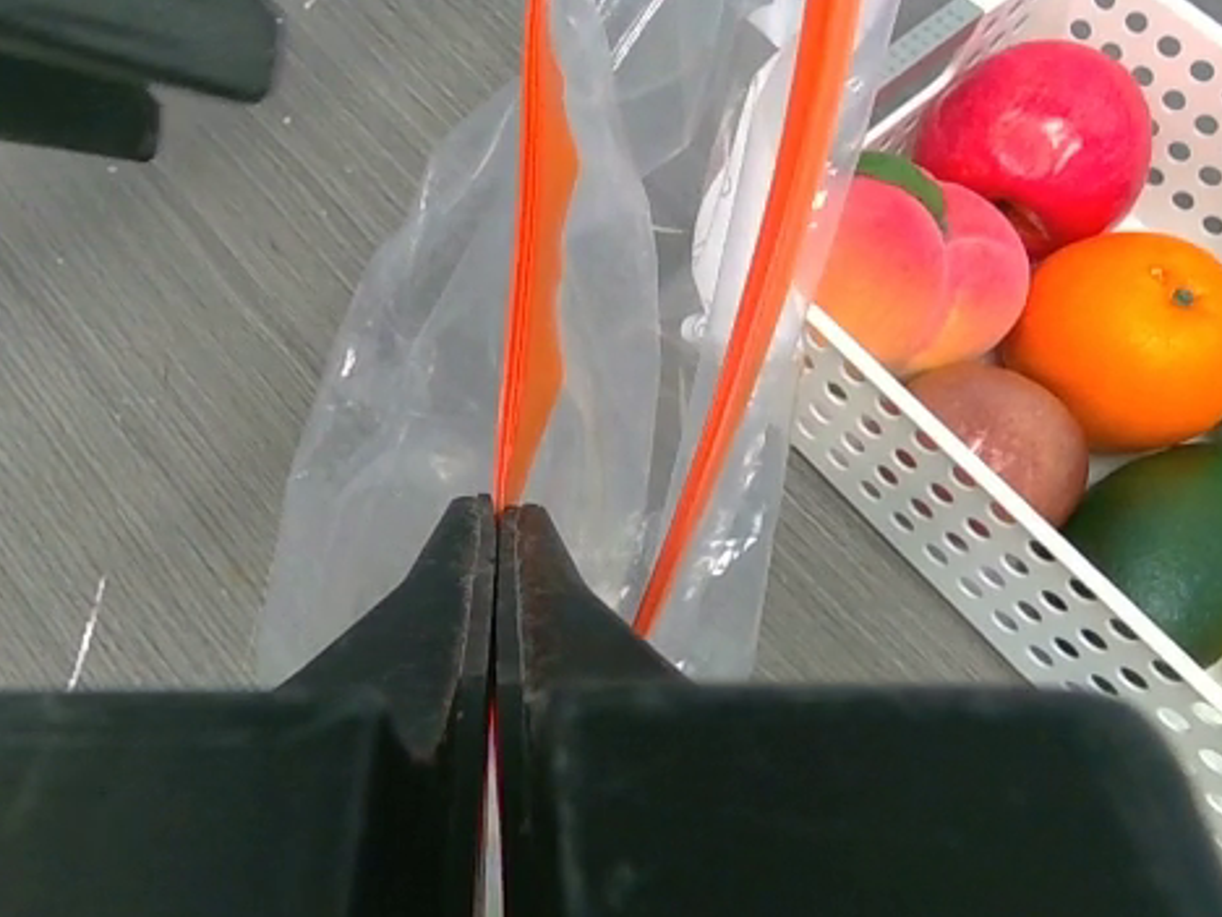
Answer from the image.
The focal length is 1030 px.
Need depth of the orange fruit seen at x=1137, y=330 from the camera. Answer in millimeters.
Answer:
328
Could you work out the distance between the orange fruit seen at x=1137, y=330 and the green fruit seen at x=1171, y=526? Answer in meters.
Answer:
0.063
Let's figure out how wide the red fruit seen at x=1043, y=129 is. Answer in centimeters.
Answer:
7.5
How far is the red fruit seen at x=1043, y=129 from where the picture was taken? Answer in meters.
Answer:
0.356
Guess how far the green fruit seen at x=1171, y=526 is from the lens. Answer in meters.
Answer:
0.314
